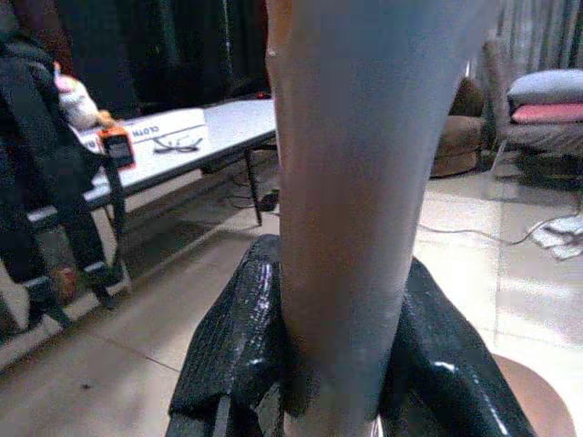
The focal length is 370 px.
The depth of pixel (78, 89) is 630 mm.
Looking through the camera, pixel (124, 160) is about 752 mm away.
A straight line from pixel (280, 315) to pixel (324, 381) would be 13 mm long.
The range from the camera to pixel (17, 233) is 447 mm.
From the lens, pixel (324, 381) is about 61 mm away.
